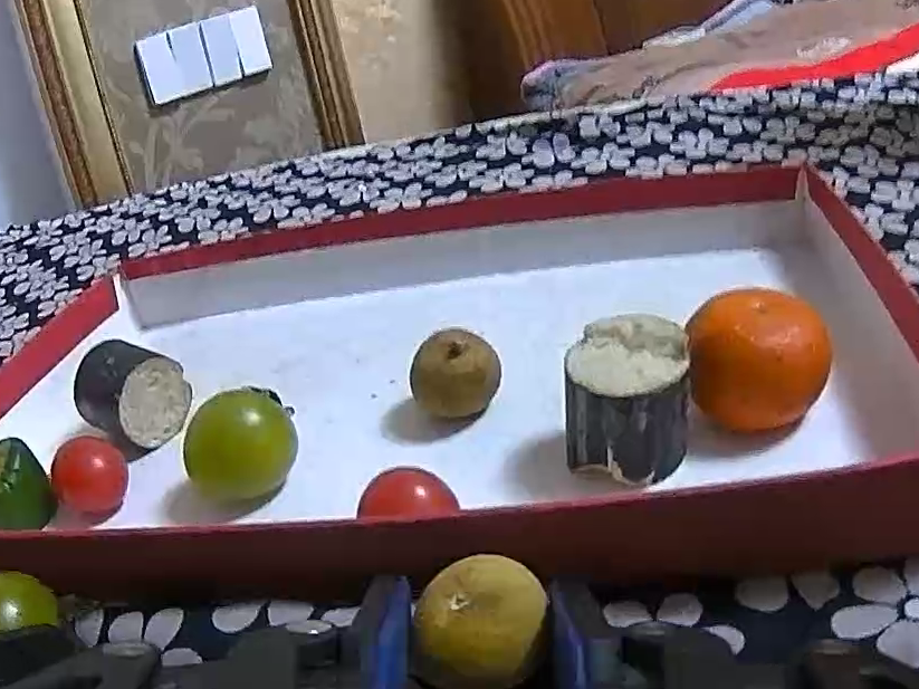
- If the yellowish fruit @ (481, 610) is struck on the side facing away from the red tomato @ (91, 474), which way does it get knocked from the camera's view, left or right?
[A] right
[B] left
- [B]
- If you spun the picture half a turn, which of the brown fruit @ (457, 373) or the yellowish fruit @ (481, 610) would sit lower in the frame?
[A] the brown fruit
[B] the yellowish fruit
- [A]
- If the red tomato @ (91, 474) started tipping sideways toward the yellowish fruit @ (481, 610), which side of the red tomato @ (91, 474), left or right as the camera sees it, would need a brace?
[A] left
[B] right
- [B]
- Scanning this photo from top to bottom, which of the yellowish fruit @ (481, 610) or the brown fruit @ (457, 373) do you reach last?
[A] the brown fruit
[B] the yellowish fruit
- [B]
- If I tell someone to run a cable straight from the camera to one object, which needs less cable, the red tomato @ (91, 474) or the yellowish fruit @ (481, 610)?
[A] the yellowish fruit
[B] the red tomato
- [A]
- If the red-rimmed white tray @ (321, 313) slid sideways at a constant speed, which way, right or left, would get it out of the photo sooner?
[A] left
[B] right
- [A]
